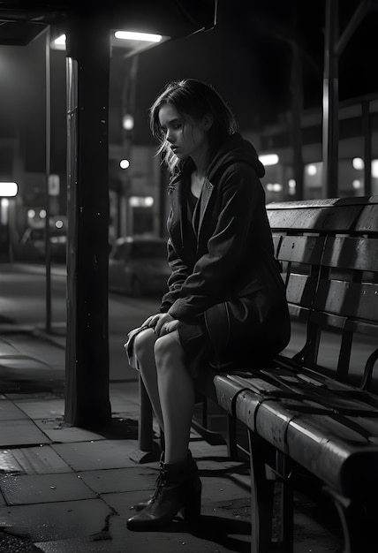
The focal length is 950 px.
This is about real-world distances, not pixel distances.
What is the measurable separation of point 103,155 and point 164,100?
159 centimetres

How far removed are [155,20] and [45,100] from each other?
266 inches

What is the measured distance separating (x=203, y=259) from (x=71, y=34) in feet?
7.72

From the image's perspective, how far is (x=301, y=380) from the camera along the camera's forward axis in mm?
3564

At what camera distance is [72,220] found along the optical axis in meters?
5.55

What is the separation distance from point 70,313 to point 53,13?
1709 millimetres

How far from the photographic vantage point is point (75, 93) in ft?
17.9

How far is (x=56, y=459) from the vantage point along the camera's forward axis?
4777 millimetres

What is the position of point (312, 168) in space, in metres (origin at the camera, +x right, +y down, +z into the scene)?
(5.38, -4.72, 41.31)

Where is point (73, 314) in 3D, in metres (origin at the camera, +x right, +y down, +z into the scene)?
(-0.67, 0.22, 5.50)

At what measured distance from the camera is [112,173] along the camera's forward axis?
122 feet

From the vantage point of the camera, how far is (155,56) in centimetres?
4156

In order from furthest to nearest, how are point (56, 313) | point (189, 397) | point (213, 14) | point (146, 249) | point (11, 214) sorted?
point (11, 214)
point (146, 249)
point (56, 313)
point (213, 14)
point (189, 397)

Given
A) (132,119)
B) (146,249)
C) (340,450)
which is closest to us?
(340,450)

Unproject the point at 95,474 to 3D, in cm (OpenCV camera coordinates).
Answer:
(-44, 94, 451)

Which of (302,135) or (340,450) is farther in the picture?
(302,135)

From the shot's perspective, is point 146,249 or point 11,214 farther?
point 11,214

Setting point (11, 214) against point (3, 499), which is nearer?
point (3, 499)

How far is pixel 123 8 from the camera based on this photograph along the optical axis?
17.7 ft

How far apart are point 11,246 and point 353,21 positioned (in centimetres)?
3825

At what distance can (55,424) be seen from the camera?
18.4 ft

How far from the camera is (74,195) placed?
5.50 metres

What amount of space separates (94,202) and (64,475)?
170 centimetres
